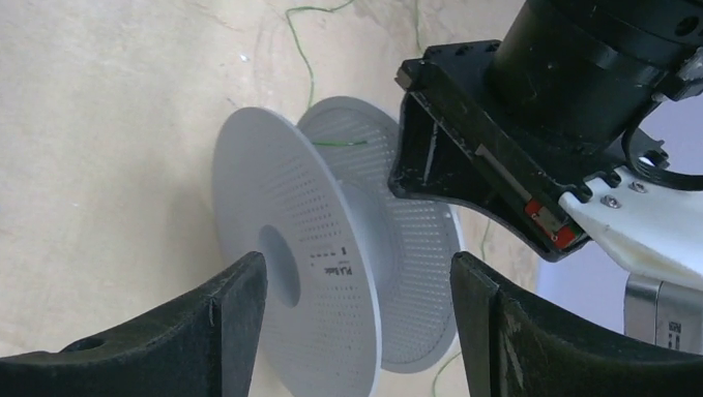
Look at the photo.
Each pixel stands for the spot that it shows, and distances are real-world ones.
Query: Distance from the point at (x=592, y=118) to the point at (x=535, y=321)? Reply in plain English.
Result: Measured point to point, the point at (x=535, y=321) and the point at (x=592, y=118) are 9.8 cm apart.
Query: For the point at (x=562, y=155) and the point at (x=535, y=321), how much farther from the camera is the first? Reply in plain English.
Result: Subtracting the depth of the point at (x=535, y=321) from that of the point at (x=562, y=155) gives 7.4 cm.
Query: For this photo, is the point at (x=457, y=184) or the point at (x=168, y=67) closer to the camera? Reply in plain English.
Result: Of the point at (x=457, y=184) and the point at (x=168, y=67), nearest the camera position is the point at (x=457, y=184).
Query: Is the point at (x=104, y=231) out past 20 cm from the camera?
Result: Yep
Query: Please determine how far apart the point at (x=562, y=155) and the point at (x=168, y=67) are. Reply in plain English.
Result: Measured point to point, the point at (x=562, y=155) and the point at (x=168, y=67) are 30.4 cm apart.
Query: What's the additional depth of the point at (x=216, y=103) compared with the point at (x=592, y=118)? Reply in plain English.
Result: The depth offset of the point at (x=216, y=103) relative to the point at (x=592, y=118) is 22.0 cm.
